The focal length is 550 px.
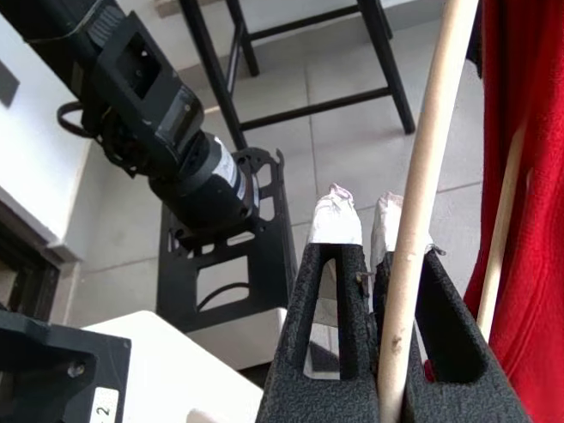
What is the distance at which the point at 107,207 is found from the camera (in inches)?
60.54

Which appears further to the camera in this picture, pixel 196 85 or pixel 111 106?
pixel 196 85

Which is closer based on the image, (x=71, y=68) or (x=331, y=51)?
(x=71, y=68)

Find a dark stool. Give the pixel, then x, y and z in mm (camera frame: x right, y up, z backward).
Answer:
(384, 50), at (216, 339, -1163)

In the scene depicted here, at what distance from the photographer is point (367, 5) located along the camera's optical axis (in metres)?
1.092

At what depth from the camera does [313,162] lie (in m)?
1.372

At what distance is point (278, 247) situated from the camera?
1.888 ft

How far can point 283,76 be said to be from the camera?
162.3cm

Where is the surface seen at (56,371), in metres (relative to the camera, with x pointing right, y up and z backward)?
(-0.105, -0.074, -0.261)

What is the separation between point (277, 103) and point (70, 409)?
137.4cm

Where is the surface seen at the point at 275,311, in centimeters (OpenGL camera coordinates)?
(-0.6, -9.4, -52.0)

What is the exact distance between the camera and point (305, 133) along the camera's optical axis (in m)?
1.451

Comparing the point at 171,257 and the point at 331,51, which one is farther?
the point at 331,51

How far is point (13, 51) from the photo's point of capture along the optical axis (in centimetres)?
138.1

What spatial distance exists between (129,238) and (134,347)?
1194mm

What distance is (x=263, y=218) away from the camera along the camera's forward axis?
0.609 m

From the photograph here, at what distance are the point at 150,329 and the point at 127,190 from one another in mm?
1313

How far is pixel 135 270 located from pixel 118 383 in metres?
1.129
